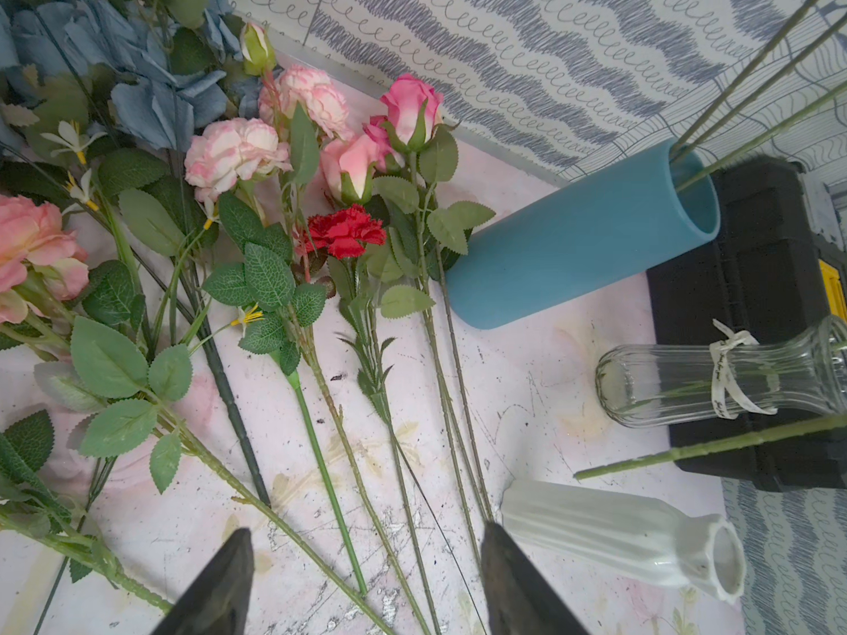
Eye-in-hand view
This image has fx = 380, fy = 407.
Q: Which way should I push the matte blue cylindrical vase near (617,222) to get it closer to the red carnation: left or right, from the camera's view?
A: left
Q: If this photo were flipped left-to-right, would the matte blue cylindrical vase near (617,222) be to the right or left of the red carnation?
A: left
Q: To drag a selection box from the center of the red carnation to the center of the small white ribbed vase near (624,531) in top-origin pixel coordinates, would the y displacement be positive or negative?
A: positive
Q: Which has less clearance from the photo's bottom edge, the small white ribbed vase near (624,531) or the red carnation?
A: the small white ribbed vase
